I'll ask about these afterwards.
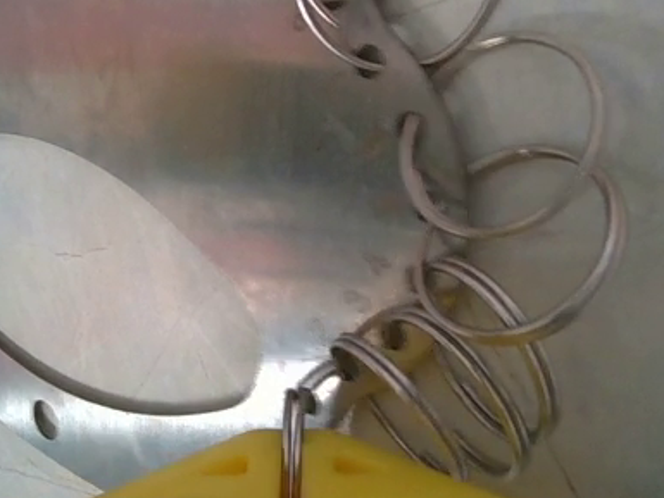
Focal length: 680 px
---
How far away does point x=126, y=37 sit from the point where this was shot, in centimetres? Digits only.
10.6
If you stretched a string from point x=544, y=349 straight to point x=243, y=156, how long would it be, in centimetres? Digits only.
4.8
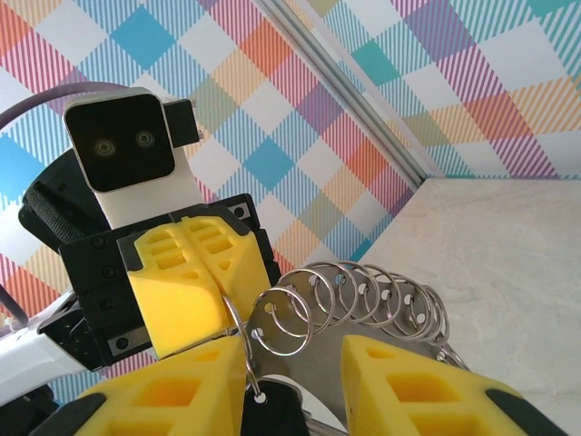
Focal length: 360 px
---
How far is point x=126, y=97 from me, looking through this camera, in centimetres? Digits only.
15.8
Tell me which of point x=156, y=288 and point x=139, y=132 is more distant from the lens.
point x=139, y=132
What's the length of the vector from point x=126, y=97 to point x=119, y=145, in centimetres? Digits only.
2.2
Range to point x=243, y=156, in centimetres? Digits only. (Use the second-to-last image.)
9.8
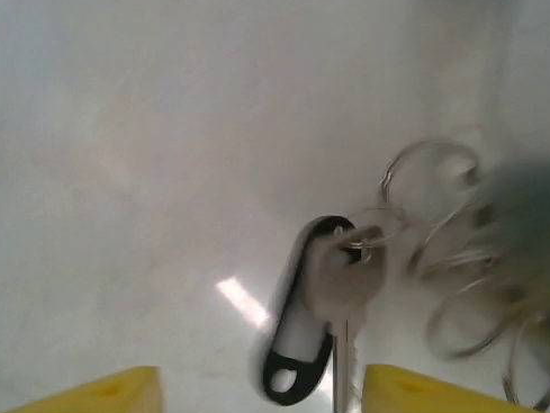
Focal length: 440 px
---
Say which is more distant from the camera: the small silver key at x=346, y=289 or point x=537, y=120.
small silver key at x=346, y=289
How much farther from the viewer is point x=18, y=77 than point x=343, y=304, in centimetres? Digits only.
5.8
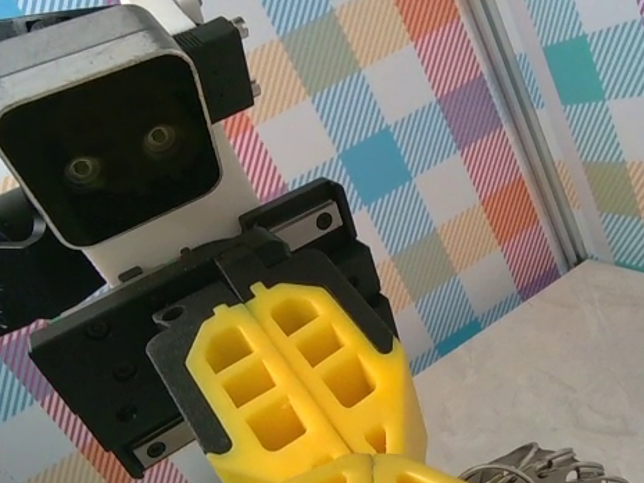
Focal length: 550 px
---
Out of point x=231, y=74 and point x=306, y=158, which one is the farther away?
point x=306, y=158
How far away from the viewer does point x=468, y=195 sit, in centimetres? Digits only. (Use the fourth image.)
85.7
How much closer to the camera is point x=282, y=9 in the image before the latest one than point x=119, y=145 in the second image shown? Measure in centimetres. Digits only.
3.5
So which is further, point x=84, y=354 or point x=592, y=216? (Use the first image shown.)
point x=84, y=354
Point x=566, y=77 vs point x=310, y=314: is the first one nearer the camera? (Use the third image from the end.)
no
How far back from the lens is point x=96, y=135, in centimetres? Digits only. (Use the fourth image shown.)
11.8
